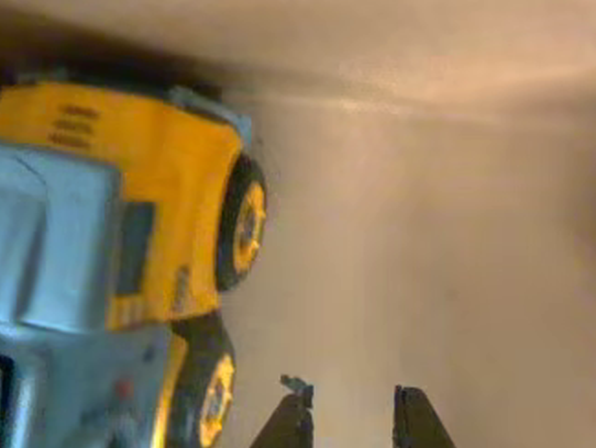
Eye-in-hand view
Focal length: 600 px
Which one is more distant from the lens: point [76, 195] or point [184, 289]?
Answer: point [184, 289]
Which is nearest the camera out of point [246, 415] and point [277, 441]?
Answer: point [277, 441]
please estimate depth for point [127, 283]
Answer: ~11.1 centimetres
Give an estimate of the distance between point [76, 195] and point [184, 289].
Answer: ~3.5 centimetres
